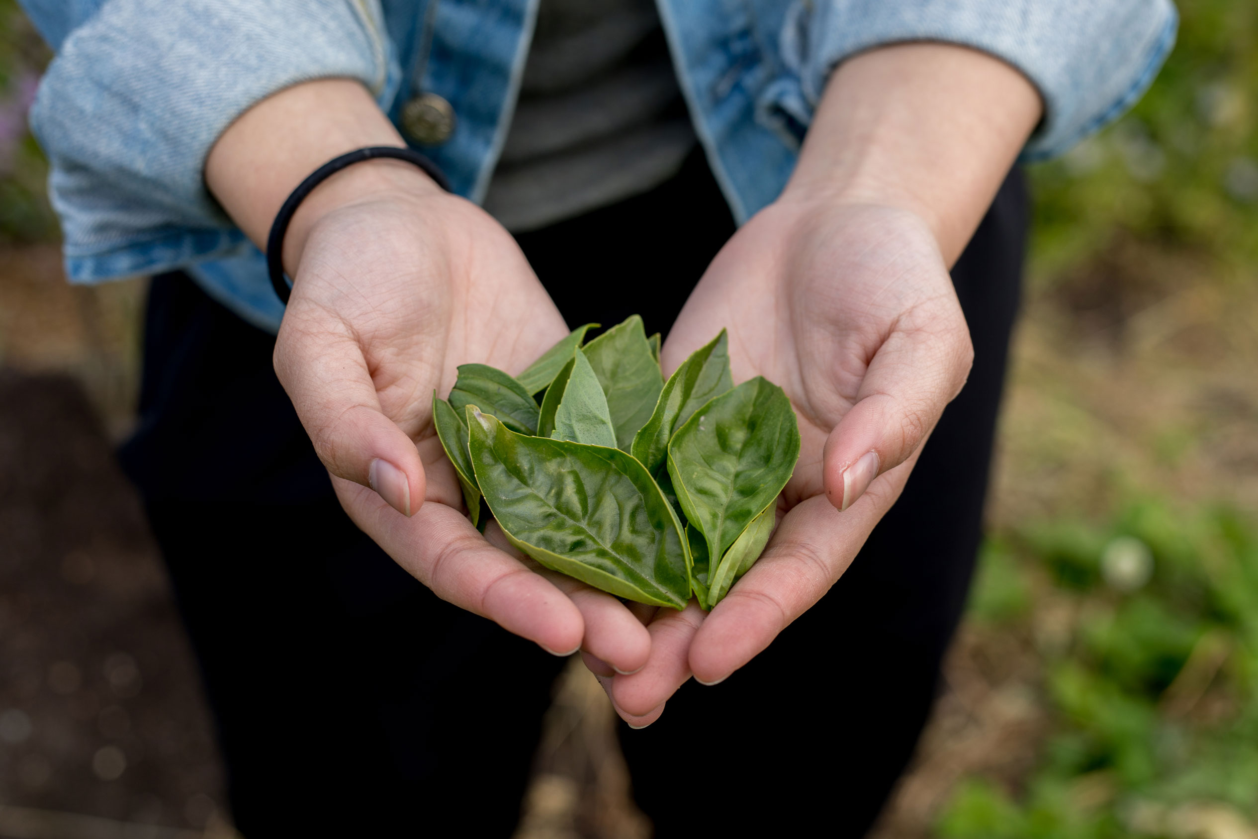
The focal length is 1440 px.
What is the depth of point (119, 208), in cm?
42.8
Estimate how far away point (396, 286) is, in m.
0.40
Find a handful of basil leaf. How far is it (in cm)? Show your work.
Location: (624, 464)
Endpoints: (434, 422), (777, 497)
Apparent span = sqrt((777 - 434)^2 + (497 - 422)^2) = 351 px
Real span ≈ 10.2 cm
Depth = focal length * real span / apparent span = 1440 * 10.2 / 351 = 41.8 cm
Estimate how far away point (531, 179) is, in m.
0.45
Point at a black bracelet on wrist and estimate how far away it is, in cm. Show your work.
Location: (316, 181)
Endpoints: (266, 249), (409, 149)
Apparent span = sqrt((409 - 266)^2 + (249 - 149)^2) = 174 px
Real span ≈ 5.0 cm
Depth = focal length * real span / apparent span = 1440 * 5.0 / 174 = 41.4 cm
